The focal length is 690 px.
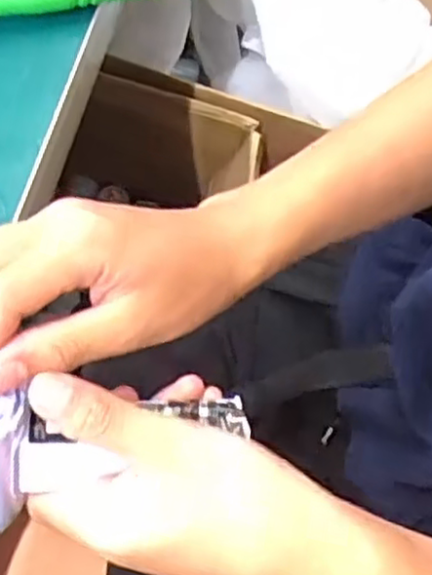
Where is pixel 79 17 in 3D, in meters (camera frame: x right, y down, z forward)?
(-0.088, -0.174, 0.422)

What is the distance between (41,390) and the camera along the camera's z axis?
0.28 m

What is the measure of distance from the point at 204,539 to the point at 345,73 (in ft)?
2.68

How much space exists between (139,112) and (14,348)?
2.077 feet

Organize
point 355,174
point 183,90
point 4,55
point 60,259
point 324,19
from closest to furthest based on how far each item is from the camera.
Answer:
1. point 60,259
2. point 355,174
3. point 4,55
4. point 183,90
5. point 324,19

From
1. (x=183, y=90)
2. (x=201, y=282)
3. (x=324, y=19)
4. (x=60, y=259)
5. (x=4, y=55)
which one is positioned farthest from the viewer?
(x=324, y=19)

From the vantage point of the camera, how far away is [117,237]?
278 millimetres

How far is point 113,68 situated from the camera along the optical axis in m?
0.79

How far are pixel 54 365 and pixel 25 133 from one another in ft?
0.59

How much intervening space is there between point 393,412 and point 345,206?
0.550ft

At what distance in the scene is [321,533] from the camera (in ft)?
0.89

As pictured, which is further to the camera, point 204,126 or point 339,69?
point 339,69

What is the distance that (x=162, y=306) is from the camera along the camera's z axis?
0.964 feet

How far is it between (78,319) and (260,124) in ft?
1.84

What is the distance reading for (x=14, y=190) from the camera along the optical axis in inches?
15.28

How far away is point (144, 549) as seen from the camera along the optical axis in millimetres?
270

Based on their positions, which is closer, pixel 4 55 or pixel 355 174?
pixel 355 174

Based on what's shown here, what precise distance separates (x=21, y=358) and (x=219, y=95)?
56.5cm

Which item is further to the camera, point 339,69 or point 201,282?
point 339,69

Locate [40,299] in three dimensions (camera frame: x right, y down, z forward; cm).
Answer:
(-7.0, 0.5, 27.1)

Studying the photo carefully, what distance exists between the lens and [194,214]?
1.078ft

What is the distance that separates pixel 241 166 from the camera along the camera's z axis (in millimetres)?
803

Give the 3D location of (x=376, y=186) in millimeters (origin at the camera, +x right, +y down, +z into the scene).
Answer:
(84, -54, 364)
